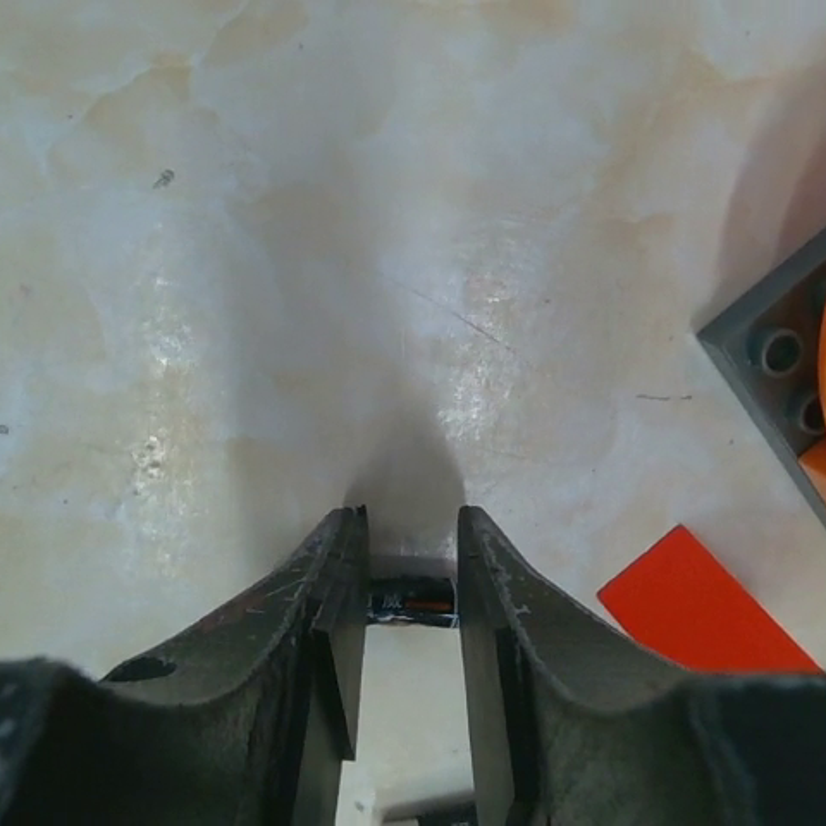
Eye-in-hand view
The left/right gap between the gripper fingers and the red block measures 2.4 inches to the right.
